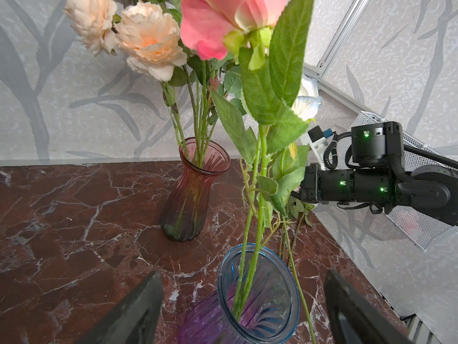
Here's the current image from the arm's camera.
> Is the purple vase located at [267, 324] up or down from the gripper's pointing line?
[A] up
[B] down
[B]
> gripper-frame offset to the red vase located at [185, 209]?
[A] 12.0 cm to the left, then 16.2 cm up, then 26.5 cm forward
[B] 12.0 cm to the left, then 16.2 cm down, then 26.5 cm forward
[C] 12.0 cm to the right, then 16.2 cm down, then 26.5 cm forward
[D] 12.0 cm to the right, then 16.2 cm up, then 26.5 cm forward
[B]
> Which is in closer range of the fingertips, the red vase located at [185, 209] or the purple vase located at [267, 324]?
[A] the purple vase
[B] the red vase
[A]
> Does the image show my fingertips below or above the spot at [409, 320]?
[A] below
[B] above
[B]
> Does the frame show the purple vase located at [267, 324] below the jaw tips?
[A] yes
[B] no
[A]
